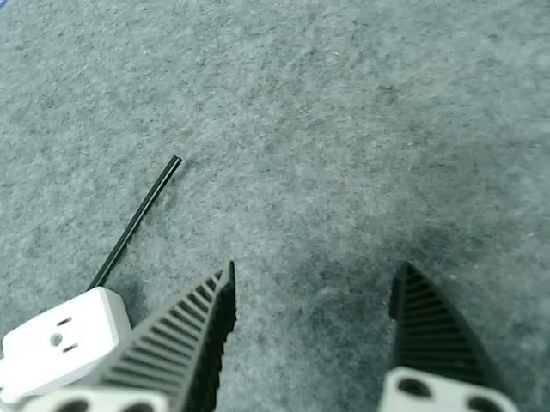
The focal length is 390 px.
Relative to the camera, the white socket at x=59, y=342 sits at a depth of 6.6 inches.
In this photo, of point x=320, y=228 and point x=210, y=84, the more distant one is point x=210, y=84.
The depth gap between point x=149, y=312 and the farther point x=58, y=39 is 4.0 inches.
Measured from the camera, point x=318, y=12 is 9.1 inches away.
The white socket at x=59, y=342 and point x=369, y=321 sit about 5.2 inches from each other.
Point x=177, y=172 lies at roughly 8.3 inches from the camera.
